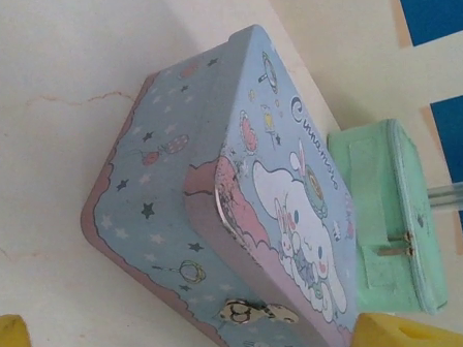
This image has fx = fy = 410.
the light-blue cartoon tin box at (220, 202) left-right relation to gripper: right
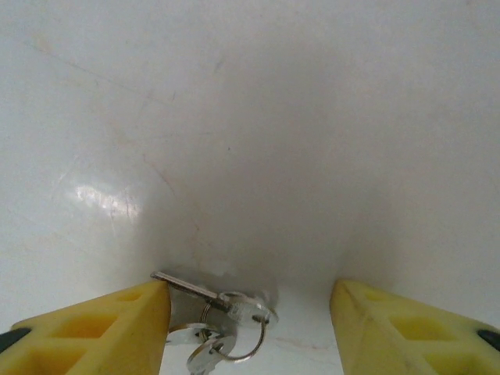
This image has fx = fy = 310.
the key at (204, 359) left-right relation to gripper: left
